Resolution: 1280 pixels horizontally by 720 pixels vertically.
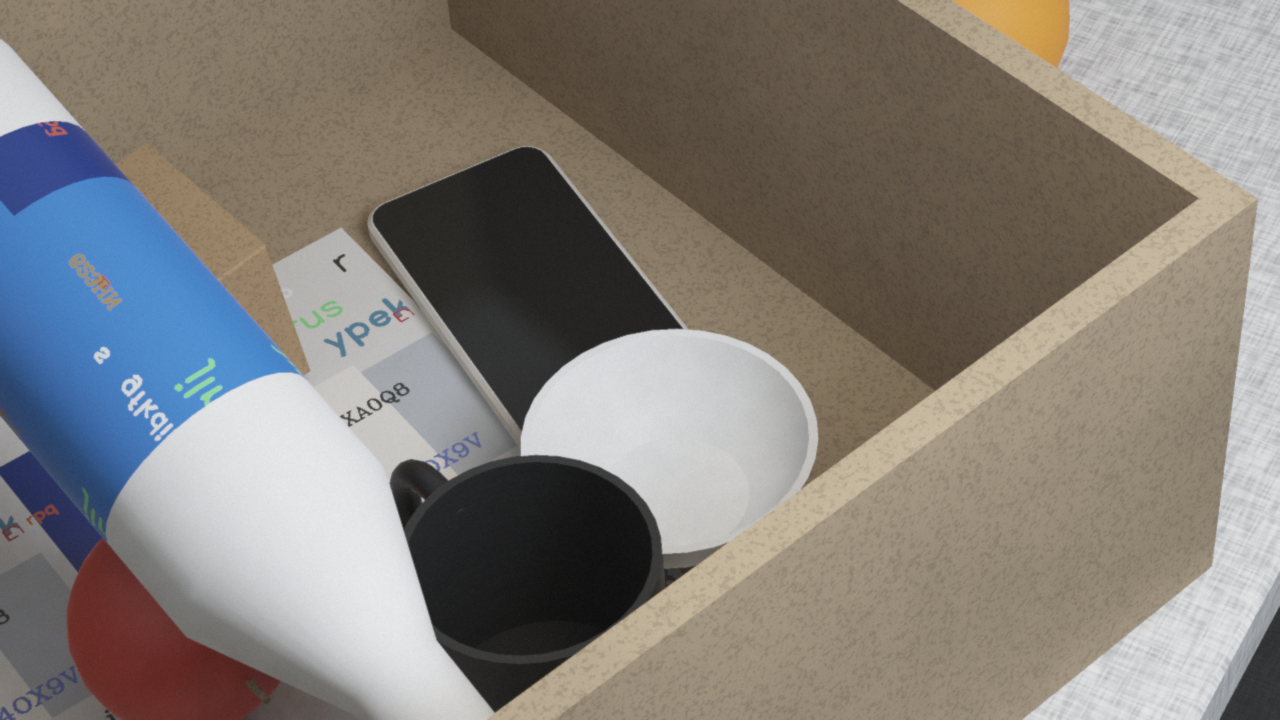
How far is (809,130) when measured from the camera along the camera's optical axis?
1030 millimetres

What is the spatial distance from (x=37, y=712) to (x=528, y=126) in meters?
0.311

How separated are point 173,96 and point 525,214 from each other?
0.137 meters

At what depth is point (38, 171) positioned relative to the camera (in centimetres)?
90.0

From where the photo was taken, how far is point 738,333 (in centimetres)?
108.2

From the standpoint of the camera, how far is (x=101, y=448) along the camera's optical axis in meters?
0.872

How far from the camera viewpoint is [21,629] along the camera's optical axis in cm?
101.0

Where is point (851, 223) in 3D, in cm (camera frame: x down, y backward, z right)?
(-4.7, -104.1, 7.3)

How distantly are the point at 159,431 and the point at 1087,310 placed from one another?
10.46 inches

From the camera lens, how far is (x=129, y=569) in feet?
3.056

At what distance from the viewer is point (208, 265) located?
1.022 m

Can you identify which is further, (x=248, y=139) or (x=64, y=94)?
(x=248, y=139)

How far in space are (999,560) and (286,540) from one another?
20.9 cm

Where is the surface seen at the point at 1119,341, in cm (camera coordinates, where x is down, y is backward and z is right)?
(-0.5, -86.6, 13.7)

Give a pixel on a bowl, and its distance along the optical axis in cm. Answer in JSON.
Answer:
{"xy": [683, 431], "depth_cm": 103.9}

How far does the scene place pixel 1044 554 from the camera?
90.9 cm

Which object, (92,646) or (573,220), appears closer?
(92,646)

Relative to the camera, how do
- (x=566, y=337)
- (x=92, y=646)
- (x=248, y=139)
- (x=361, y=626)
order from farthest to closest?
(x=248, y=139) > (x=566, y=337) > (x=92, y=646) > (x=361, y=626)

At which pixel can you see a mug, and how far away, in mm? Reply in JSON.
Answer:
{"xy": [525, 562], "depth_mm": 971}
